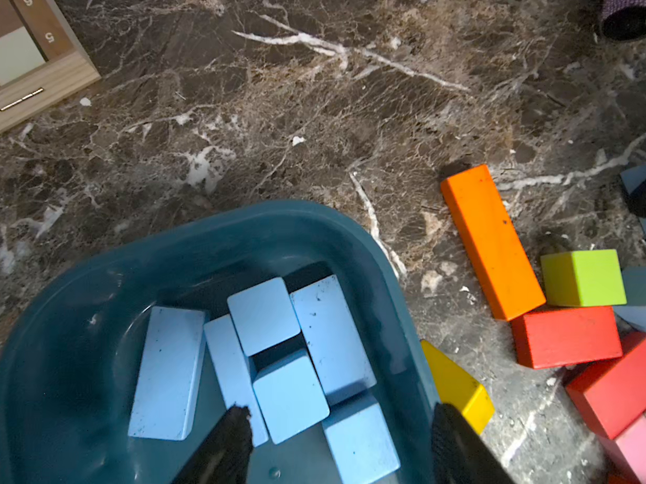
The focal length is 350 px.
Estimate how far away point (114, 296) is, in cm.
17.2
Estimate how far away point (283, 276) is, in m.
0.214
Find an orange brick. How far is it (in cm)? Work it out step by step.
Position in the image: (499, 260)
Edge pixels: (467, 254), (515, 233)
Apparent size = sqrt((515 - 467)^2 + (254 - 233)^2) = 52 px
Real size ≈ 3.2 cm
Depth = focal length * real size / apparent size = 350 * 3.2 / 52 = 21.5 cm
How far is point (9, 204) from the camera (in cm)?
20.9
